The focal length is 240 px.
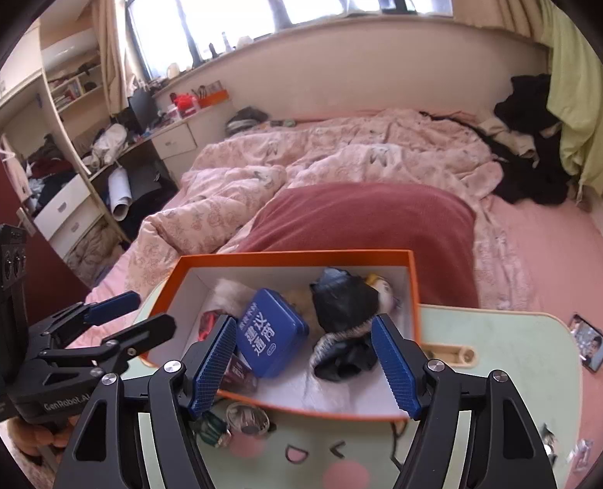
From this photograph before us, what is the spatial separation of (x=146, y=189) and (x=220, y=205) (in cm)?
123.0

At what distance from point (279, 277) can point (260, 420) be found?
13.5cm

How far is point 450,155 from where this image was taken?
0.60 m

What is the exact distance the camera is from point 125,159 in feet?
4.51

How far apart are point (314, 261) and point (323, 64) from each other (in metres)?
1.21

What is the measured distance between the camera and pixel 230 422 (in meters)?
0.15

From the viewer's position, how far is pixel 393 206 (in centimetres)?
25.1

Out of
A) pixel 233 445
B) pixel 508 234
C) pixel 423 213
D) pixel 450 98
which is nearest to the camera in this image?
pixel 233 445

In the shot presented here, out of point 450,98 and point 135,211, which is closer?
point 450,98

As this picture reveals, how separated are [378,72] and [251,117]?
752mm

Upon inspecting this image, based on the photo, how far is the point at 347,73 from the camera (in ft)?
3.14

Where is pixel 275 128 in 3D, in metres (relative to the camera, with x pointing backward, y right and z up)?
(-1.167, -0.138, 0.625)

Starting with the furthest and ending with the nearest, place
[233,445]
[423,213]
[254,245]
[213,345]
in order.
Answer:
[254,245], [423,213], [233,445], [213,345]

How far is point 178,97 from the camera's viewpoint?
106.9 centimetres

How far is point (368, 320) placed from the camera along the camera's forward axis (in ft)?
0.52

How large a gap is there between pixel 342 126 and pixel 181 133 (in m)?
0.87

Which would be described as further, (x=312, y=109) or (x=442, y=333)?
(x=312, y=109)

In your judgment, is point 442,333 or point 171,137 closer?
point 442,333

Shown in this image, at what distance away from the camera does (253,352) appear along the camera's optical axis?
7.55 inches

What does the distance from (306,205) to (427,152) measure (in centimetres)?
52.8

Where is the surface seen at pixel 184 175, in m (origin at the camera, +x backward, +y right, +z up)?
(-0.910, -0.500, 0.304)

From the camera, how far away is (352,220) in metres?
0.25

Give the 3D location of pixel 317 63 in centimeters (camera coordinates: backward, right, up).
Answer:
(-96.5, 7.8, 93.3)
